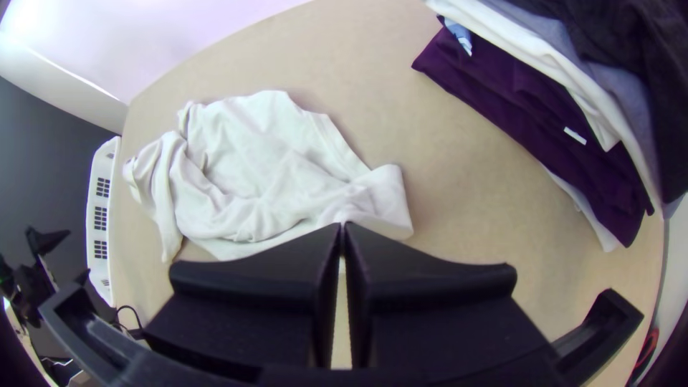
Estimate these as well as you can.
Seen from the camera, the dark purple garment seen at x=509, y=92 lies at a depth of 7.1 inches.
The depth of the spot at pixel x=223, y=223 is 10.1 inches.
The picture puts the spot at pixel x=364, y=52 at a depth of 11.7 inches.
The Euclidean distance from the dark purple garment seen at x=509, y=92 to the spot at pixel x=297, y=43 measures 11.9 inches.
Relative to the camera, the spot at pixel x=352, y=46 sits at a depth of 12.1 inches.
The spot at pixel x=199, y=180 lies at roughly 11.9 inches from the camera.
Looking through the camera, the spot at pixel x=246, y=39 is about 15.5 inches away.
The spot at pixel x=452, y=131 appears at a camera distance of 9.4 inches.
